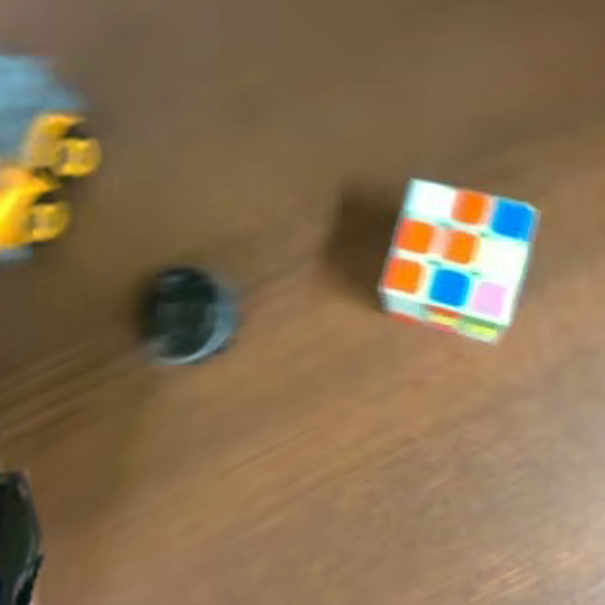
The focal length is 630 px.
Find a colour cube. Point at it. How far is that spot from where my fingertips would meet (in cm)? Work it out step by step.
Where the fingertips would meet: pixel (335, 508), depth ~ 9.5 cm
Colour cube: pixel (460, 252), depth ~ 27.7 cm
Forward = object depth - fingertip depth = 27.7 - 9.5 = 18.2 cm
Right of the fingertips ~ 5.5 cm
Down from the fingertips ~ -4.6 cm
Distance = sqrt(forward**2 + right**2 + down**2) = sqrt(18.2**2 + 5.5**2 + (-4.6)**2) = 19.6 cm
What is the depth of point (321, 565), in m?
0.30
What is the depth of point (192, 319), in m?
0.32
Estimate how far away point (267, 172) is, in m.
0.36
